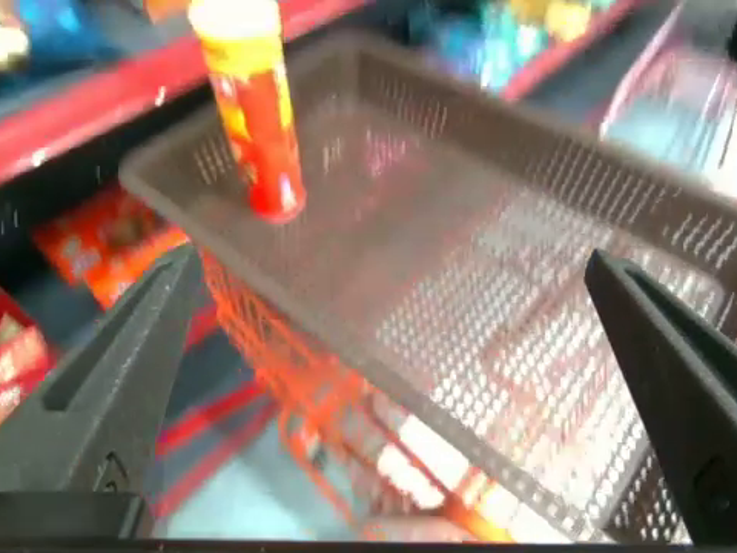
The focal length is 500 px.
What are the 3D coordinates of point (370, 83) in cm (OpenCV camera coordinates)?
(0.3, -24.4, 63.3)

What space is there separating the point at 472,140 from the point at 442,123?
43 millimetres

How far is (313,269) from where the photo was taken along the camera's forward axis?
0.511 metres

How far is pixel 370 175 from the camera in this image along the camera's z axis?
1.906ft

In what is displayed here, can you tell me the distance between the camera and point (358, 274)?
507 millimetres

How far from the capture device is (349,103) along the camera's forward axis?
0.647 meters

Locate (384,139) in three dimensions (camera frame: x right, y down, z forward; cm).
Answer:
(2.0, -16.8, 61.4)

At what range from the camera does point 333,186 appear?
572 millimetres

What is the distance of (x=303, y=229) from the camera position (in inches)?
21.17

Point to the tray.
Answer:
(518, 292)

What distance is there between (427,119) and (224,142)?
24.0 centimetres

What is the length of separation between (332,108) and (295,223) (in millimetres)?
187

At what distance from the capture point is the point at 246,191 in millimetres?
564

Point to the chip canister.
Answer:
(257, 106)

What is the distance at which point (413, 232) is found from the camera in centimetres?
53.4

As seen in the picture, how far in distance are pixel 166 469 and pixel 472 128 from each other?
0.869 m
